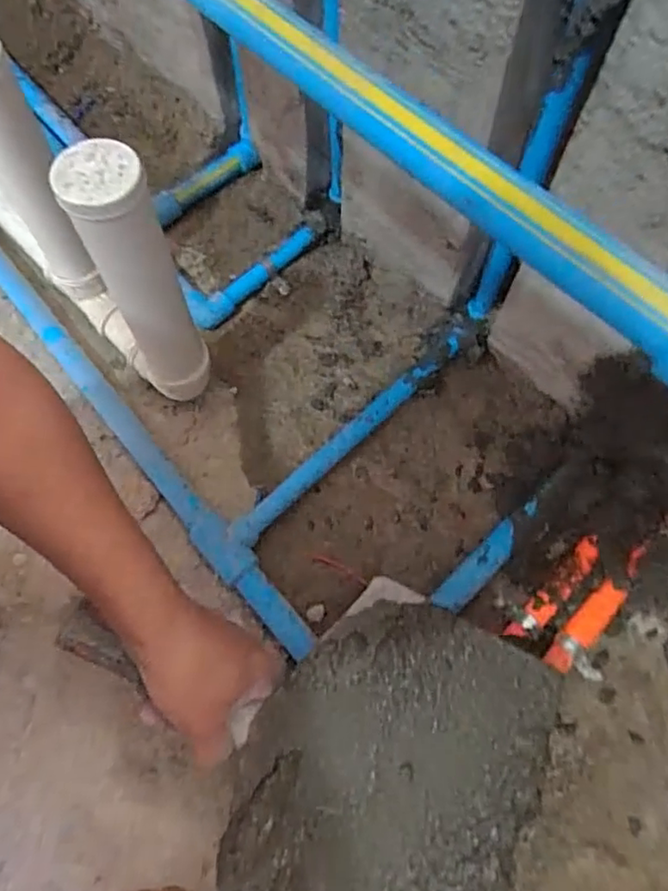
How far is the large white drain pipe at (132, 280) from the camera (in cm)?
44.1
